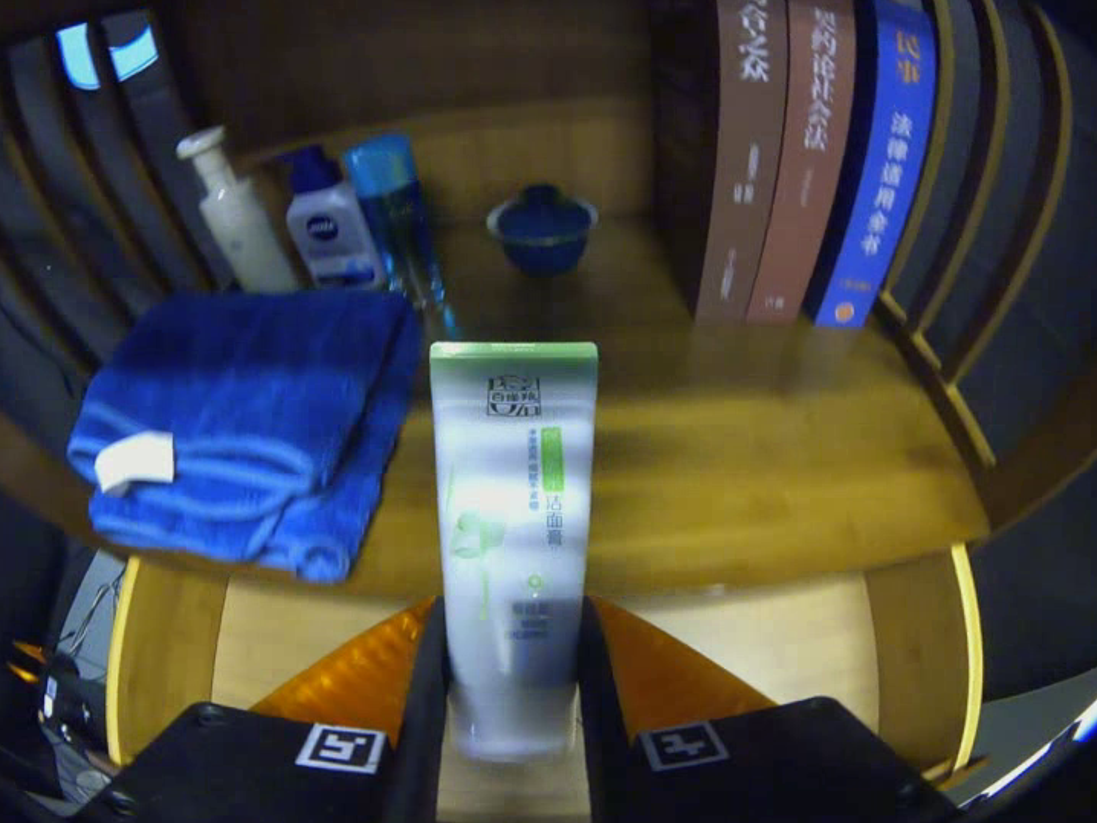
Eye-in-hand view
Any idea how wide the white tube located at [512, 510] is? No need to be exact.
approximately 0.03 meters
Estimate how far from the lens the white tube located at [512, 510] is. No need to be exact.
approximately 0.11 meters
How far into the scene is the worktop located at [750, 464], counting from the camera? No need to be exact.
approximately 0.21 meters
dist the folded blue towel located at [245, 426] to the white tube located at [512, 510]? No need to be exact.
approximately 0.13 meters
